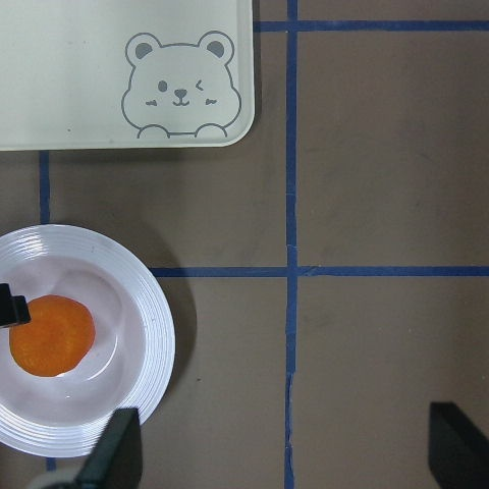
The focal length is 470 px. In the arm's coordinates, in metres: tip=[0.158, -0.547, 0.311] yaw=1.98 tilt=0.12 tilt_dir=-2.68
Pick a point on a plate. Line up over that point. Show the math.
Plate: pixel (48, 417)
Where the gripper would land: (262, 304)
Offset right in the image ≈ -0.211 m
Offset up in the image ≈ -0.104 m
Image right, in the arm's axes = (cos(yaw), sin(yaw)) = (cos(1.98), sin(1.98)) = (-0.398, 0.917)
Image up, in the arm's axes = (-sin(yaw), cos(yaw)) = (-0.917, -0.398)
Move = offset right × image right + offset up × image up = -0.211 × (-0.398, 0.917) + (-0.104) × (-0.917, -0.398) = (0.179, -0.152) m
Target = tip + move = (0.158, -0.547) + (0.179, -0.152) = (0.337, -0.699) m
Distance to move = √(0.179² + (-0.152)²) = 0.235 m
Lined up before moving (within 0.02 m)? 0.235 ≥ 0.02, so no
